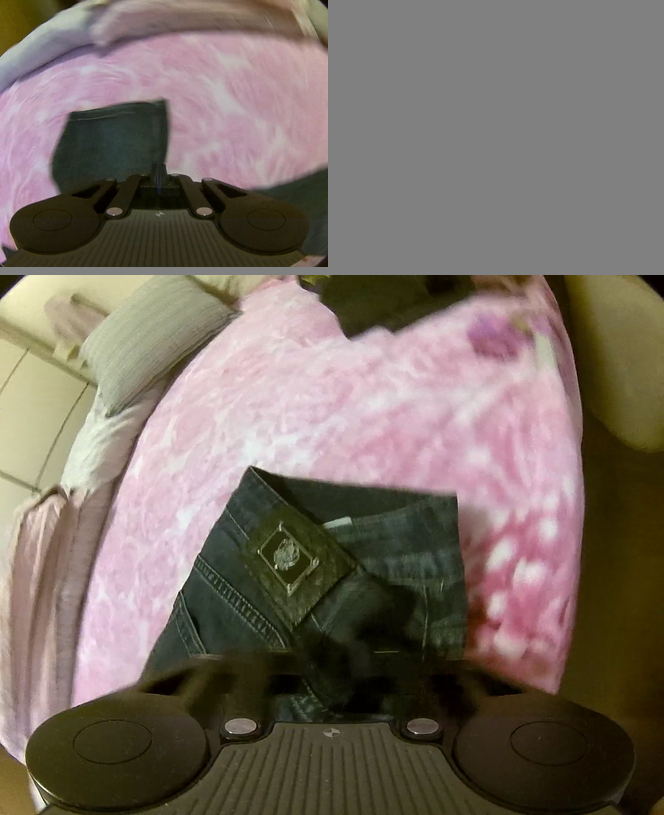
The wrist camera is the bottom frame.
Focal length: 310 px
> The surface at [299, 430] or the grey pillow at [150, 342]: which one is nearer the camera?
The surface at [299, 430], I think.
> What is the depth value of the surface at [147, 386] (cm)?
The depth is 57.5 cm.
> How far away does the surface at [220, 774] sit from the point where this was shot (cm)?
That's 4.4 cm.
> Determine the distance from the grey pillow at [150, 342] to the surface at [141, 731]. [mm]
Around 806 mm, point to point.
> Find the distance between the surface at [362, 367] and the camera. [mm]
Roughly 253 mm from the viewpoint.
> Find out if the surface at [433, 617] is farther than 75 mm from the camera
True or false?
True.
